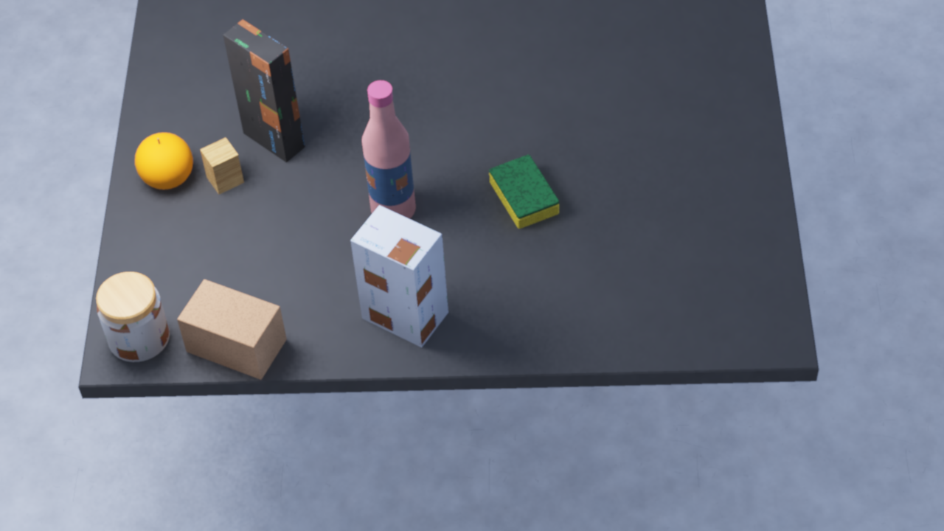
what depth is the bottle at pixel <387, 155> at
7.5 feet
Let me know the depth of the box at pixel <400, 275>.
7.1 feet
How far apart, point to point, are the point at <142, 344> and the point at <157, 147>?
1.0 feet
Compute the depth of the point at <89, 241> in camera coordinates.
10.7 feet
Does the point at <917, 427> or the block at pixel <222, 166> sit farther from the camera?
the point at <917, 427>
